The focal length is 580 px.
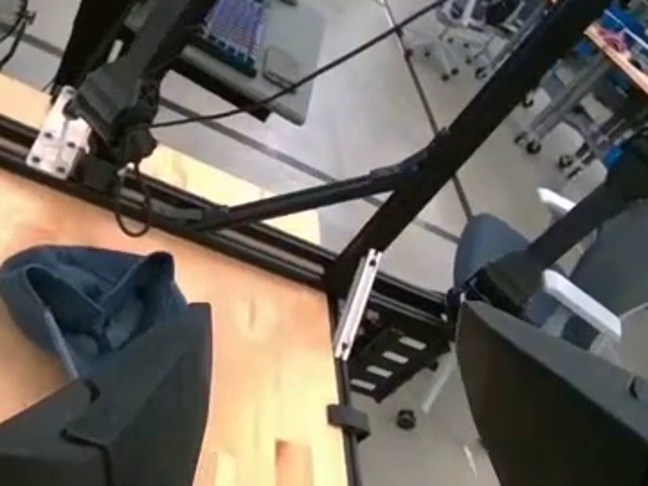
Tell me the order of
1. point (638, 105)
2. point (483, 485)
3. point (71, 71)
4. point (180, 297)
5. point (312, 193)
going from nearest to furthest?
point (180, 297), point (312, 193), point (71, 71), point (483, 485), point (638, 105)

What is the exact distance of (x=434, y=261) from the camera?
298.5 centimetres

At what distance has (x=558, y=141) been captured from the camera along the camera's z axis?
543.0cm

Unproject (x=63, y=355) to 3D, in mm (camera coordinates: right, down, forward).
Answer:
(-229, 99, 498)

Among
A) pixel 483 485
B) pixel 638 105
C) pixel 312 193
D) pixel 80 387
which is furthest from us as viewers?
pixel 638 105

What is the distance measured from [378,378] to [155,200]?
483 mm

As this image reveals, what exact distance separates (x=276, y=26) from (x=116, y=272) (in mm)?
857

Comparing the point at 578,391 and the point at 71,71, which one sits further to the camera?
the point at 71,71

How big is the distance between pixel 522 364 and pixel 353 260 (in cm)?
74.3

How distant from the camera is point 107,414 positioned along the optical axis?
63 millimetres

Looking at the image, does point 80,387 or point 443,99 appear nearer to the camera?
point 80,387

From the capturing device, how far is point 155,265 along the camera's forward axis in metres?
0.627

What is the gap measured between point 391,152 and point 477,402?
140.48 inches

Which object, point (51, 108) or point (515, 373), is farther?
point (51, 108)

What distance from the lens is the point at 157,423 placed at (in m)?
0.073

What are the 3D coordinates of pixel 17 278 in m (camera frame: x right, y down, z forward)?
(-0.280, 0.032, 0.511)

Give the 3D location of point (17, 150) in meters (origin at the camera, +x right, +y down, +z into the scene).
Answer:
(-0.379, -0.114, 0.685)

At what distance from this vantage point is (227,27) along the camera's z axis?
107.9 centimetres

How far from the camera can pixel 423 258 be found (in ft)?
9.647

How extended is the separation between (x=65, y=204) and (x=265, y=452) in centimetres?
37.6

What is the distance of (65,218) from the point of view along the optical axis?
67.5 centimetres

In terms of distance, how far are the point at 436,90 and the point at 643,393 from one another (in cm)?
504.7

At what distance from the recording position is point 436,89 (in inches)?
193.51
